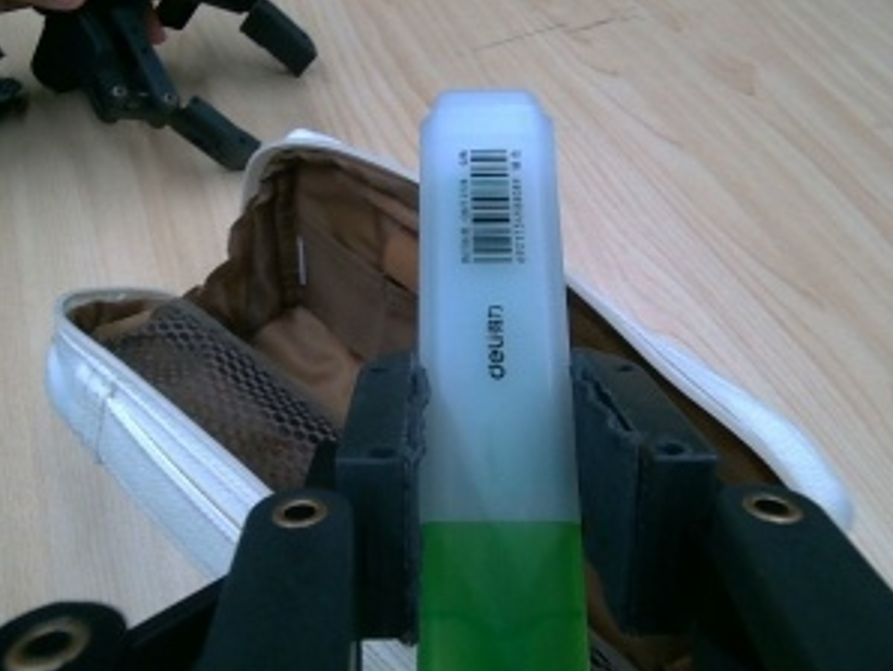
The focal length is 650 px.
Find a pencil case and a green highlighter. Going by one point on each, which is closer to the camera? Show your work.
Pencil case: at (205, 375), depth ~ 20.1 cm
Green highlighter: at (504, 648), depth ~ 7.8 cm
Depths: 7.8 < 20.1
Answer: green highlighter
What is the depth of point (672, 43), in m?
0.39
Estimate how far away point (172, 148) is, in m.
0.35
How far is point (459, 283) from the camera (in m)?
0.10
